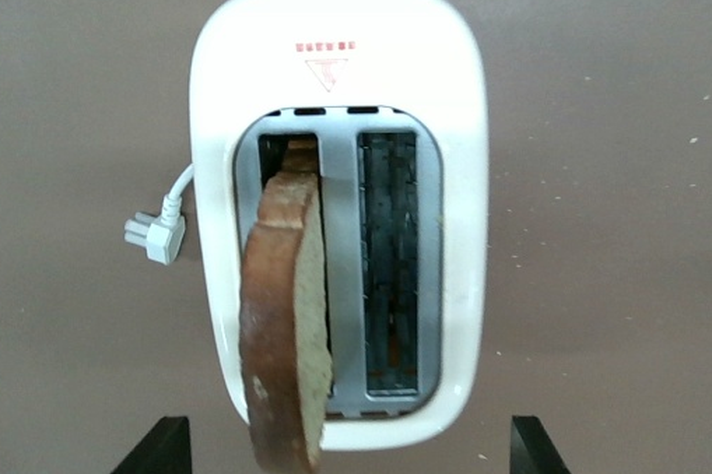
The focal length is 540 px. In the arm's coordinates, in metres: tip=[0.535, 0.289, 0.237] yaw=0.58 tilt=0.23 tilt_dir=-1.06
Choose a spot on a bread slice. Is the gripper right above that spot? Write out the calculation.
Bread slice: pixel (287, 362)
Where the gripper would land: (366, 297)
Offset right in the picture ≈ -0.021 m
Offset up in the picture ≈ 0.016 m (measured parallel to the ground, though from here the point appears below the landing spot)
Picture right, in the arm's axes = (cos(yaw), sin(yaw)) = (cos(0.58), sin(0.58)) = (0.836, 0.548)
Picture up, in the arm's axes = (-sin(yaw), cos(yaw)) = (-0.548, 0.836)
Move = offset right × picture right + offset up × picture up = -0.021 × (0.836, 0.548) + 0.016 × (-0.548, 0.836) = (-0.026, 0.002) m
Goal = tip + move = (0.535, 0.289) + (-0.026, 0.002) = (0.509, 0.291) m
Length of the move = √((-0.026)² + 0.002²) = 0.026 m
Lined up (within 0.02 m)? 0.026 ≥ 0.02, so no
